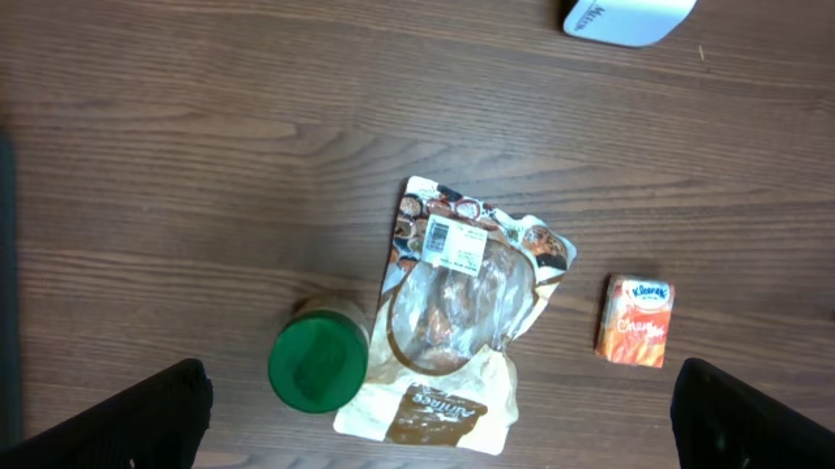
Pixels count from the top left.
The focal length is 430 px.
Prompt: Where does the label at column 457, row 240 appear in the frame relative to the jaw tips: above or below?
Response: Above

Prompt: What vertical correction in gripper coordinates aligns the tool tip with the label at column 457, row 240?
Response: Down by 8.1 centimetres

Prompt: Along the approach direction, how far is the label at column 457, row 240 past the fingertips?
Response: Approx. 23.3 centimetres

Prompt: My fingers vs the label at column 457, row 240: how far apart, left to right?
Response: Right by 3.0 centimetres

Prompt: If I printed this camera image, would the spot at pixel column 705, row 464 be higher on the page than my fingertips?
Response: No

